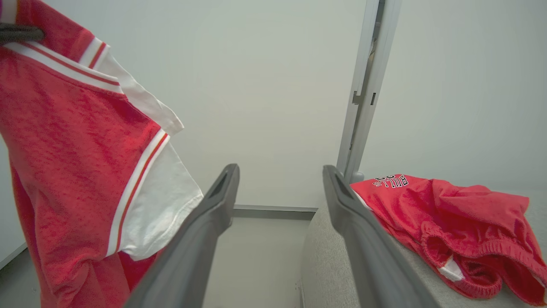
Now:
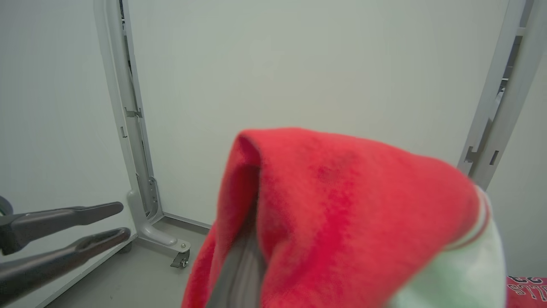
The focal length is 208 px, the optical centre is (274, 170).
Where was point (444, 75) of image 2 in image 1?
[329, 29]
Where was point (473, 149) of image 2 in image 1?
[357, 93]
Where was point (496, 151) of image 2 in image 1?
[374, 93]
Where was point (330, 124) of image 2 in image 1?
[241, 80]
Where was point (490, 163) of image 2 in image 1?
[371, 103]
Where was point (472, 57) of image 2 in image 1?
[349, 12]
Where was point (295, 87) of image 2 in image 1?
[202, 43]
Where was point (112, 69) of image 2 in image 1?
out of view
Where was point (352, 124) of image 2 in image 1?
[261, 79]
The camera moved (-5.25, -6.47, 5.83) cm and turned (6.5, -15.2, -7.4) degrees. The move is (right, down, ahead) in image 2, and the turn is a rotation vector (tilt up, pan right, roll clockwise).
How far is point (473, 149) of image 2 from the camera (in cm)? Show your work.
In image 1: (357, 93)
Lens distortion: too large to triangulate
Estimated depth ≈ 47.0 cm
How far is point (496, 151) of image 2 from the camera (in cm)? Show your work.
In image 1: (374, 93)
Lens distortion: too large to triangulate
Estimated depth ≈ 45.3 cm
